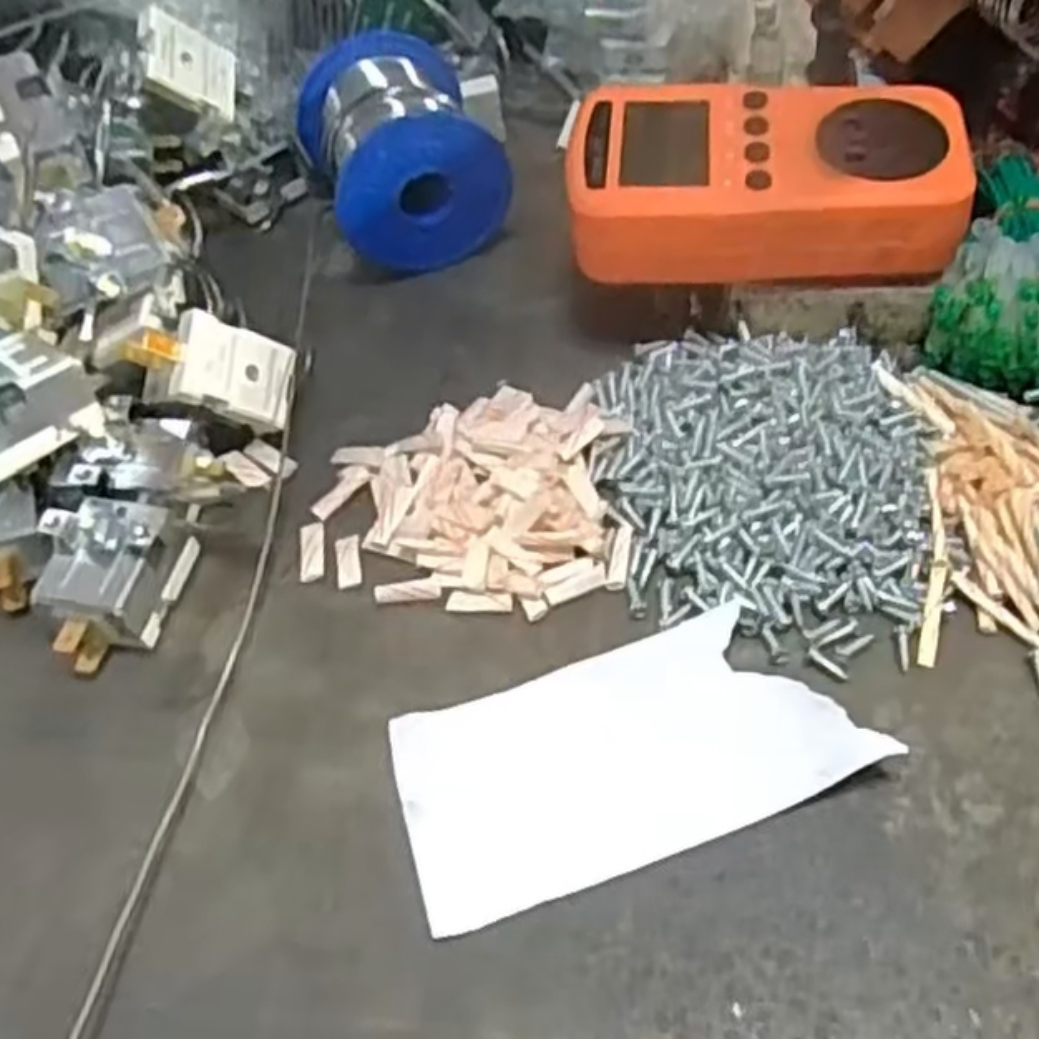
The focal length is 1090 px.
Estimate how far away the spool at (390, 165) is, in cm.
41.9
